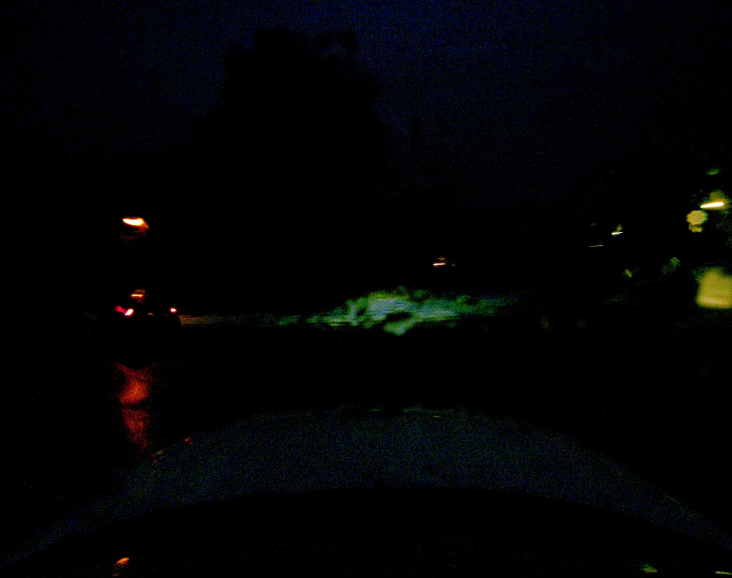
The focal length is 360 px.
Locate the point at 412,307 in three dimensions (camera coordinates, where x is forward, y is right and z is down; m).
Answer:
(14.20, 1.88, 0.72)

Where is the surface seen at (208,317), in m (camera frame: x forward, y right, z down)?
(18.19, -7.97, 1.41)

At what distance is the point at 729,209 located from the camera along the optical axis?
38348 mm

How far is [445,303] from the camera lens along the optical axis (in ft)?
46.3

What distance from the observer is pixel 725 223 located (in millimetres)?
38783

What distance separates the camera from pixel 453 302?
1424cm

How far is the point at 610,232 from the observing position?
111ft

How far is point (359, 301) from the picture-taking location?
53.5ft

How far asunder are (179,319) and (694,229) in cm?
6350

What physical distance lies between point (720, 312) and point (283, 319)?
13.4 meters

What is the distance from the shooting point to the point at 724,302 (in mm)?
10814

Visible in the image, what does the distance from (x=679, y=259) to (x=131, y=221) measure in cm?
6084

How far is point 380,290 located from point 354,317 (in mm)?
3883

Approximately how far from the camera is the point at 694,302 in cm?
1133

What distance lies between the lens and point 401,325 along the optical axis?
1205 centimetres

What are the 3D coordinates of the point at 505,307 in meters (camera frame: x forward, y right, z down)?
(13.07, 5.13, 0.66)
